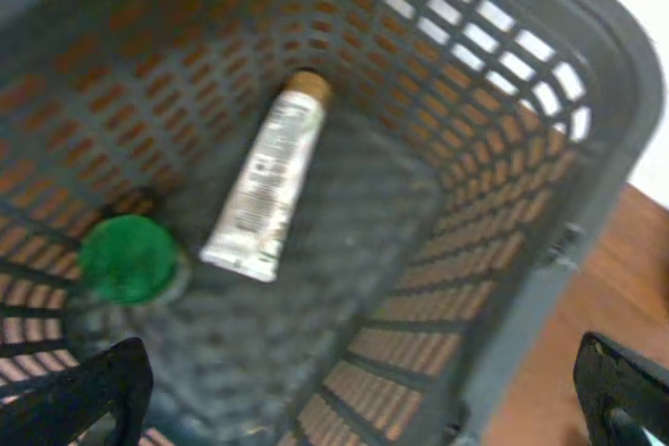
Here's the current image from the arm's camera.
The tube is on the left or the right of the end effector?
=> left
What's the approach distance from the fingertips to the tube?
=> approximately 31.7 cm
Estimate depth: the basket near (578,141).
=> approximately 27.7 cm
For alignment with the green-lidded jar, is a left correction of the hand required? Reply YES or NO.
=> YES
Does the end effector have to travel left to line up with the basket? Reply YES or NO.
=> NO
